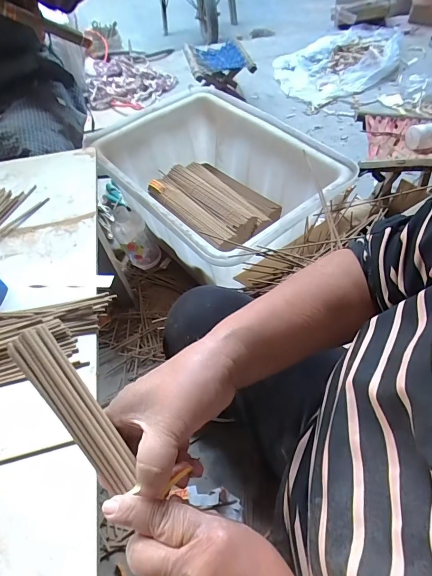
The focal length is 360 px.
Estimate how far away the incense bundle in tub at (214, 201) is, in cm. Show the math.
Opposite edges: (162, 175), (259, 232)
Physical span: about 32.2 cm
Apparent span = sqrt((259 - 162)^2 + (232 - 175)^2) = 113 px
Distance from the camera = focal length * physical span / apparent span = 360 * 32.2 / 113 = 102.6 cm
